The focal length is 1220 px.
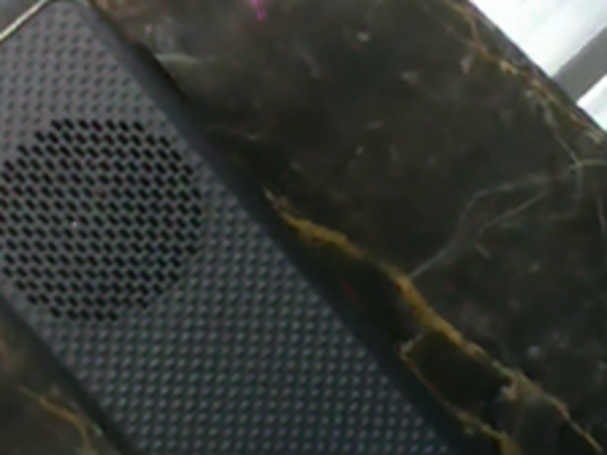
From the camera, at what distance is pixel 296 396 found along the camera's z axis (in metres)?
0.249

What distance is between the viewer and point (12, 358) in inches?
12.34

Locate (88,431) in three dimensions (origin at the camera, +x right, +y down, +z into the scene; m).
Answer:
(-0.053, 0.051, 0.311)

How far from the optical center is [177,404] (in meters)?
0.252

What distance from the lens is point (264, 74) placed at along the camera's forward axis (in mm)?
303

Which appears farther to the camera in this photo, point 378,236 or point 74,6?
point 378,236

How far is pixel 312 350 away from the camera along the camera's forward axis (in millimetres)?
249

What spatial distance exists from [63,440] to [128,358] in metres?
0.069

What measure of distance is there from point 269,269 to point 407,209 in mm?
60

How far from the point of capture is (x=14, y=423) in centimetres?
31.4

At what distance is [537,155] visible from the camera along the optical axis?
0.294 m

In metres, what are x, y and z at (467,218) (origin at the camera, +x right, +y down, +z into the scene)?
(0.040, -0.002, 0.296)

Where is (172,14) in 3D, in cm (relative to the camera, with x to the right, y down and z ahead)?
(-3.1, -5.1, 30.6)

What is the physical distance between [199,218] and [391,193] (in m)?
0.064

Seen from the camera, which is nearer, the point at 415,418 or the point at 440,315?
the point at 415,418

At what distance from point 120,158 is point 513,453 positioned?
0.119m

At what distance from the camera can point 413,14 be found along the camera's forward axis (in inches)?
11.73

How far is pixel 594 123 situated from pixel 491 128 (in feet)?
0.082

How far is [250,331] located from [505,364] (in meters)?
0.076

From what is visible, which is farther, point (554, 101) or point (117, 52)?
point (554, 101)

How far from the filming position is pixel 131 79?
0.837ft
